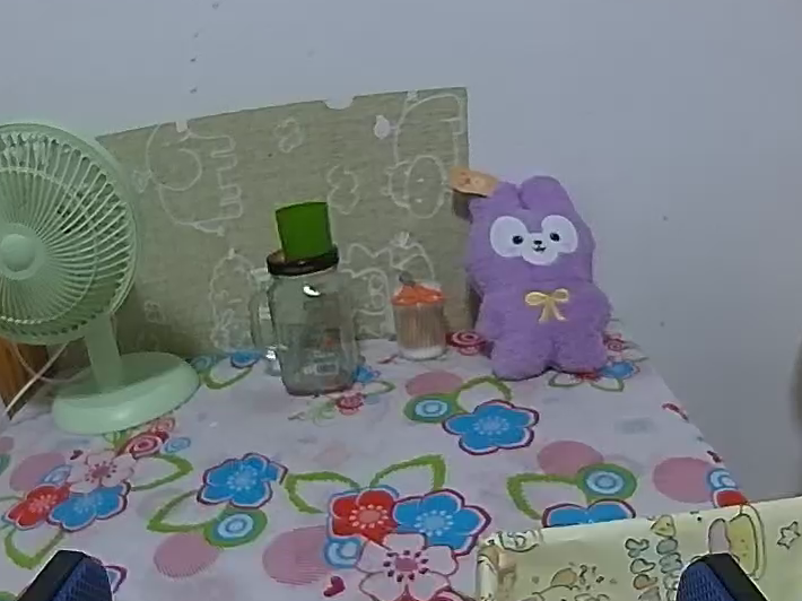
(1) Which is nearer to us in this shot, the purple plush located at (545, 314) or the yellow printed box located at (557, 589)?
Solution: yellow printed box
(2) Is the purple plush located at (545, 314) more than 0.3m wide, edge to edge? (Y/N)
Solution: N.
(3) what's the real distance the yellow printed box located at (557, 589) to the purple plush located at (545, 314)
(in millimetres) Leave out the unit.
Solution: 392
